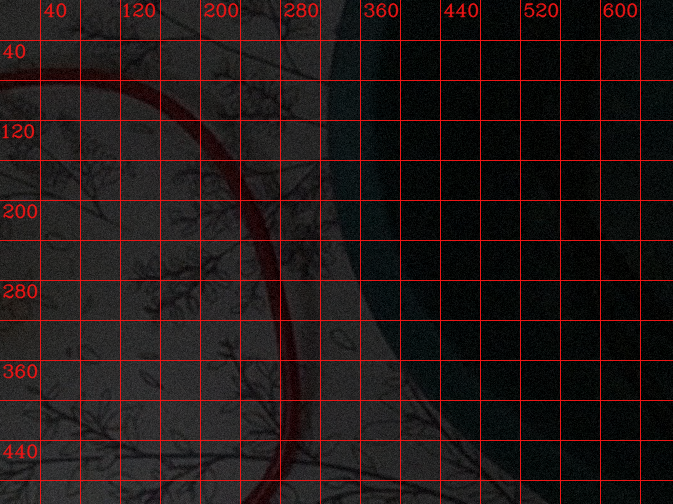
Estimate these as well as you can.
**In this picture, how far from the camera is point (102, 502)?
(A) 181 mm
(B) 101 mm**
(A)

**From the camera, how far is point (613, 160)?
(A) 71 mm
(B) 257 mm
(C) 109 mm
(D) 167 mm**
(D)

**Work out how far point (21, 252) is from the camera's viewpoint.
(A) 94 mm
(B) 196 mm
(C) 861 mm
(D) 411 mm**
(B)

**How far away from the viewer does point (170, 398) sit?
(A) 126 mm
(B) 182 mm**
(B)

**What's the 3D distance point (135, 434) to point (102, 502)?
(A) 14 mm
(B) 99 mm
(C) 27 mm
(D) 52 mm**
(A)

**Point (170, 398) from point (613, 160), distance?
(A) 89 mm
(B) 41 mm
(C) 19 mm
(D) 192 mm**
(A)

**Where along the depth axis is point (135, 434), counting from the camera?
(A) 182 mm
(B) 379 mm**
(A)

